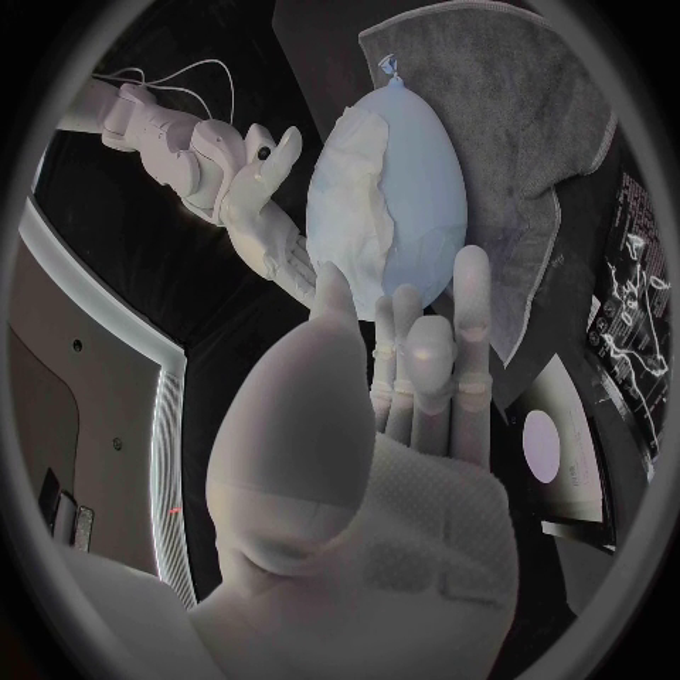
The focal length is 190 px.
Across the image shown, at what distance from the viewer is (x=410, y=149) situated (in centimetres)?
10.5

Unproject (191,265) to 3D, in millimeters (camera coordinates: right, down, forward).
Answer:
(-914, -366, 919)

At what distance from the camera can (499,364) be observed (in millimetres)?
245

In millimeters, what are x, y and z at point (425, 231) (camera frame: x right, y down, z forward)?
(61, -64, 125)

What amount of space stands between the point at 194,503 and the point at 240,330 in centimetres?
86.2

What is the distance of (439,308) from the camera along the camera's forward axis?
372 millimetres

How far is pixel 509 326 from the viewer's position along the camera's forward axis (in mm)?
191

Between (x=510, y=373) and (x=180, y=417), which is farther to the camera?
(x=180, y=417)

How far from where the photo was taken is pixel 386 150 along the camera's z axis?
0.105 m

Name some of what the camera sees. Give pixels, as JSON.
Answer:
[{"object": "black packet", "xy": [629, 289]}]

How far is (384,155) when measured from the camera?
0.106m

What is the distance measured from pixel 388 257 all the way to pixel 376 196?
0.036 metres

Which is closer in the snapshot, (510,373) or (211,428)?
(510,373)

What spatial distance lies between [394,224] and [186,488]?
54.66 inches

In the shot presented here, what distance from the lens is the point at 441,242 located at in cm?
13.1

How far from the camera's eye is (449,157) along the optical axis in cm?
11.0

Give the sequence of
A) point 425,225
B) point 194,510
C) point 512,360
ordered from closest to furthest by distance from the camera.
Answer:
point 425,225
point 512,360
point 194,510

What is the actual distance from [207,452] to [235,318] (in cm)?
65.2
